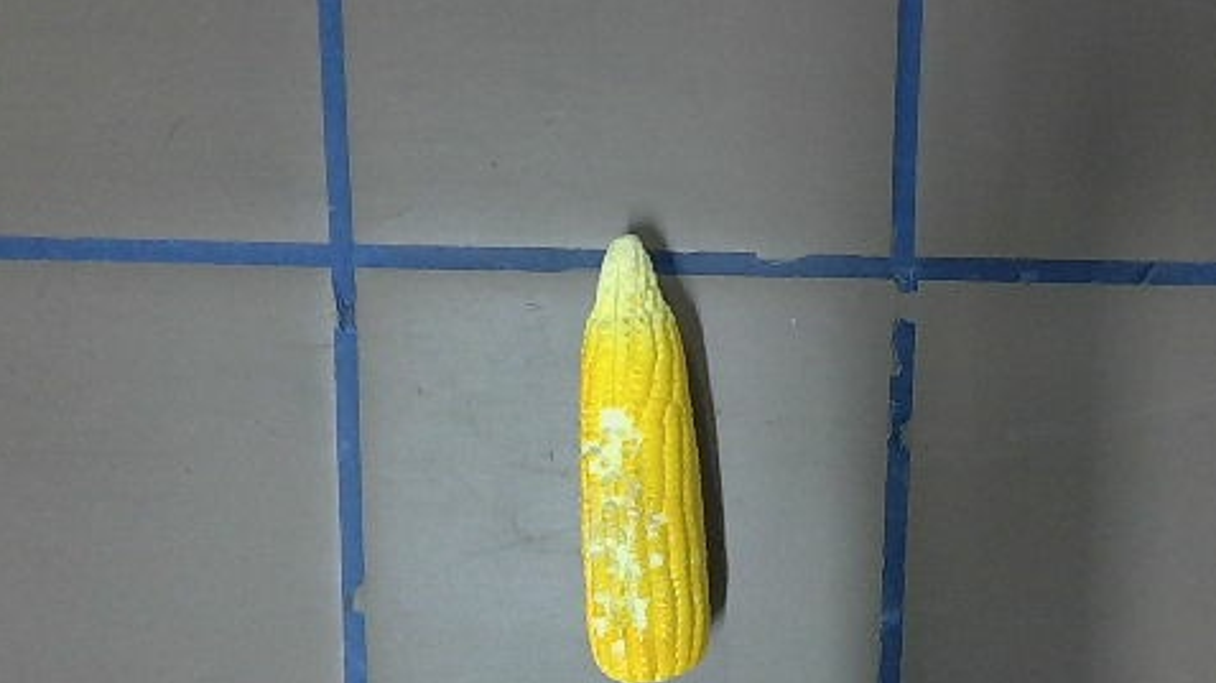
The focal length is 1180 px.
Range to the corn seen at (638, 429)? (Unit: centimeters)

47.0 centimeters from the camera.

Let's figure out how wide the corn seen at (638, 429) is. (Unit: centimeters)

Around 4.6 centimeters across.

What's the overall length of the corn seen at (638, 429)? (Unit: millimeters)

181 millimeters.

